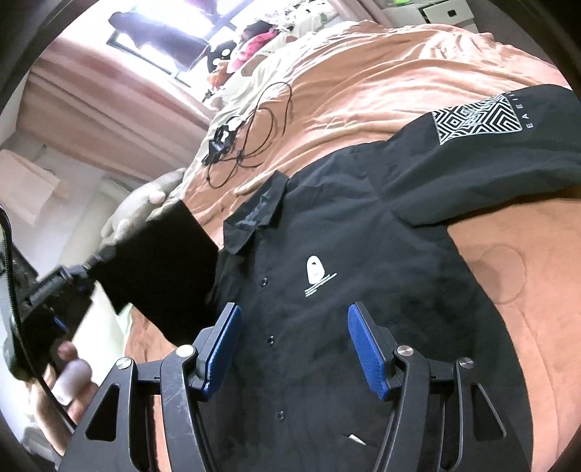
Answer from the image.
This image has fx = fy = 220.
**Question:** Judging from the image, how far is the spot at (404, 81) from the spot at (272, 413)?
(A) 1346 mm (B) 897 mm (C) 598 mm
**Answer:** C

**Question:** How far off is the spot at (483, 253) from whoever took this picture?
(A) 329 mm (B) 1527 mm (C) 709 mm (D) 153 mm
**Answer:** D

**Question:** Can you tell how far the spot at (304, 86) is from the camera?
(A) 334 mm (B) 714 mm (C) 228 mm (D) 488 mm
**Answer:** D

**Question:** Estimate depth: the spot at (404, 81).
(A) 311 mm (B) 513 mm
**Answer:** A

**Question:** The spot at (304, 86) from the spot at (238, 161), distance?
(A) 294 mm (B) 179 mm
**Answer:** A

